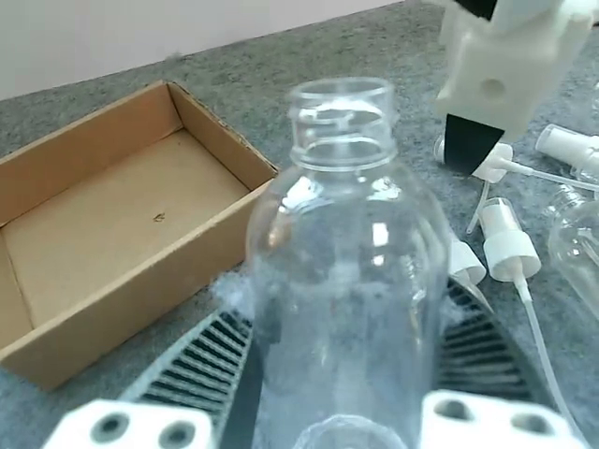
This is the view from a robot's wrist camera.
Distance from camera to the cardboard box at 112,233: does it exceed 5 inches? Yes
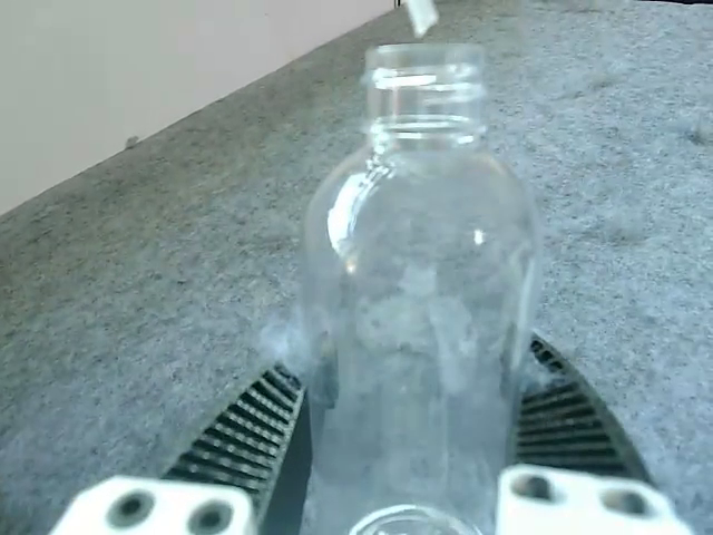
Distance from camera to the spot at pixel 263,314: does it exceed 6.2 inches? Yes
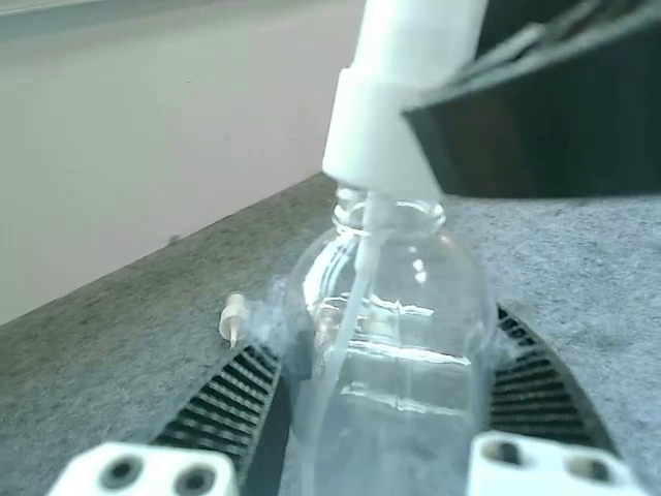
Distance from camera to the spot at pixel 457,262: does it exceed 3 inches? Yes
